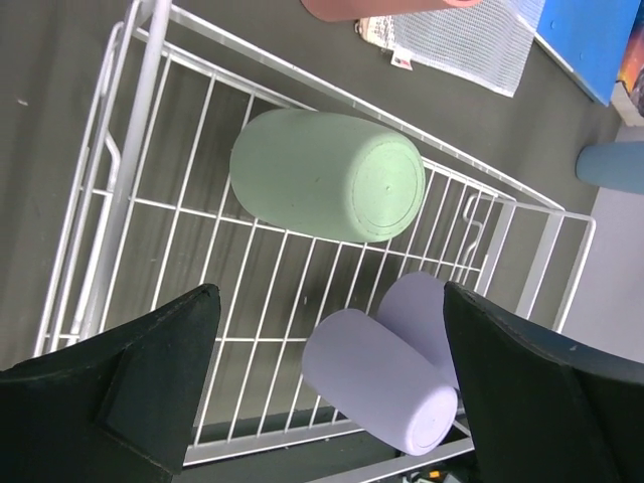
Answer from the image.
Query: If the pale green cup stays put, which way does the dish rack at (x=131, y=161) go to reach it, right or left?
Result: Right
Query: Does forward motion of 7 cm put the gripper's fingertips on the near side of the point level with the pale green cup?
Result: No
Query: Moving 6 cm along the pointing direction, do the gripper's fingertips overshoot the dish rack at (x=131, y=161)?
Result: Yes
